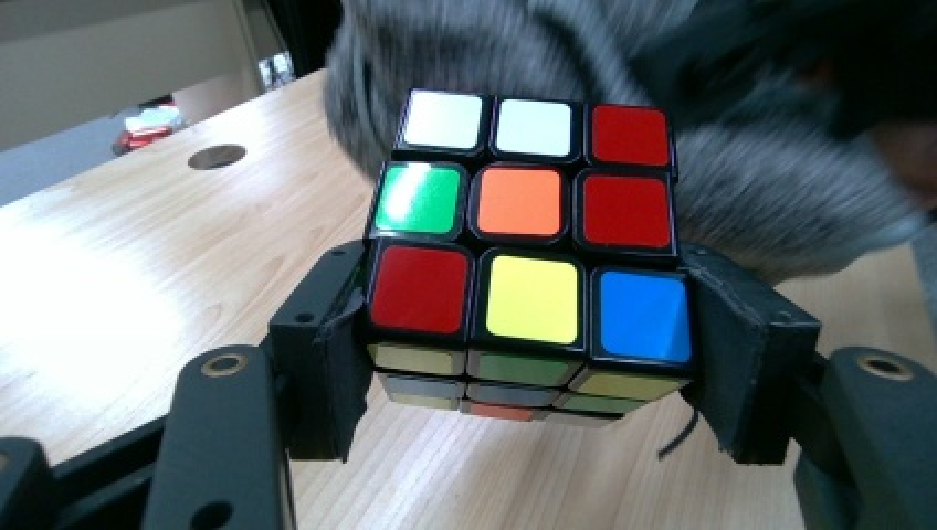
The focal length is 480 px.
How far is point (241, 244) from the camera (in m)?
0.322
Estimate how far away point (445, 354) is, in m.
0.082
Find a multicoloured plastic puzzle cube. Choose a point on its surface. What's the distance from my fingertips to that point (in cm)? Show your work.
Where the fingertips would meet: at (510, 273), depth ≈ 11.2 cm
Multicoloured plastic puzzle cube: at (529, 312), depth ≈ 8.0 cm
Forward = object depth − fingertip depth = 8.0 − 11.2 = -3.2 cm
Right of the fingertips ≈ 0.0 cm
Down from the fingertips ≈ 0.6 cm
Distance = √(forward² + right² + down²) = √((-3.2)² + 0.0² + 0.6²) = 3.3 cm
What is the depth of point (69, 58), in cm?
128.9
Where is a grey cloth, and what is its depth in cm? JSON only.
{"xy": [792, 202], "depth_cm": 12.6}
